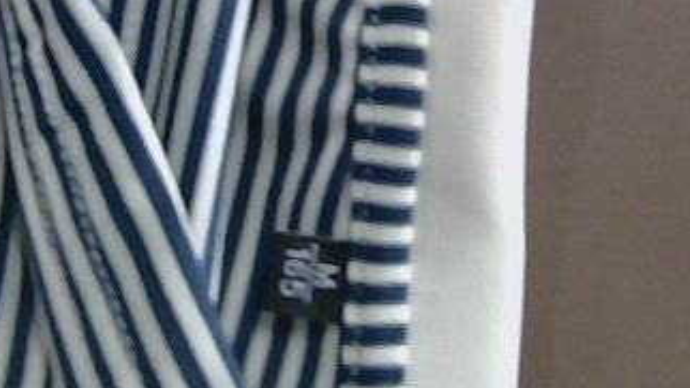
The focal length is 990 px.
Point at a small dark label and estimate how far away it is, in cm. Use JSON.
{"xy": [307, 266], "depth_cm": 16.6}
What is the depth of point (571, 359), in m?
0.17
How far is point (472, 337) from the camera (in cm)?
16.7
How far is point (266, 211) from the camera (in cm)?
17.0
